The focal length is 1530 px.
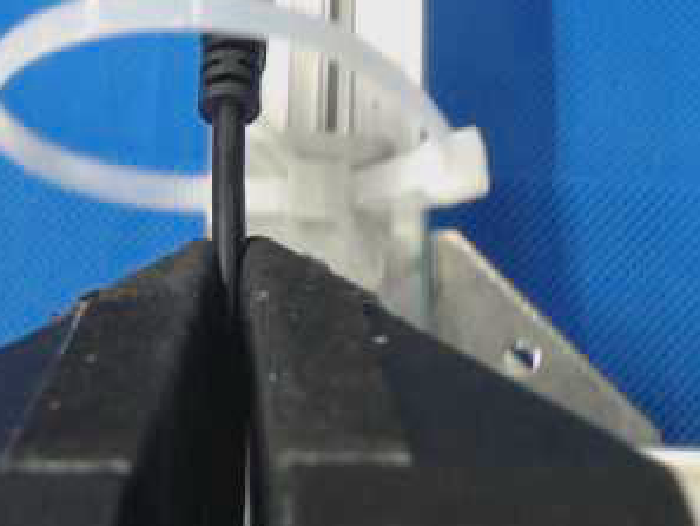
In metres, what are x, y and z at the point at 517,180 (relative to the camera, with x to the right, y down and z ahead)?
(0.026, -0.013, 0.239)

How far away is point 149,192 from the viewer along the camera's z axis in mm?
192

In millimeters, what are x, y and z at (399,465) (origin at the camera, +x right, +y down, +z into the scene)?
(3, 11, 83)

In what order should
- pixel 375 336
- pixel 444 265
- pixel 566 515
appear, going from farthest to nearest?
pixel 444 265, pixel 375 336, pixel 566 515

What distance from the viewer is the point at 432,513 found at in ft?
0.256

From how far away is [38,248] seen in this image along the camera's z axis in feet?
0.757

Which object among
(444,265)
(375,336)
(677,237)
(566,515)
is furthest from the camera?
(677,237)

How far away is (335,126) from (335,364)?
0.105m

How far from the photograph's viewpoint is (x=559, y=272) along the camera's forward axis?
0.762ft

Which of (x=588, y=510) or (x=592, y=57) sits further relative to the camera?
(x=592, y=57)

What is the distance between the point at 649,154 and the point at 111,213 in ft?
0.274

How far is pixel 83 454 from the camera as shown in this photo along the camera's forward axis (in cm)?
8.3

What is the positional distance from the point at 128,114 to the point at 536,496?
0.171 metres

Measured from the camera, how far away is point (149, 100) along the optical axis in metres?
0.242

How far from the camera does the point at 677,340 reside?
0.749 ft

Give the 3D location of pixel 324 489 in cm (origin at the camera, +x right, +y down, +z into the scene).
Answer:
(-0.1, 1.2, 8.0)

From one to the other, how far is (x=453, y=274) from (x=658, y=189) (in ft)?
0.162

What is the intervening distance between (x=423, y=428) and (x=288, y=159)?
0.111 m

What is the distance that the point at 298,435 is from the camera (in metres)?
0.088

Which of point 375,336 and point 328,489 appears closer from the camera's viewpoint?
point 328,489

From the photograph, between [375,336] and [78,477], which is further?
[375,336]

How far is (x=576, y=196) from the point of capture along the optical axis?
0.238 m
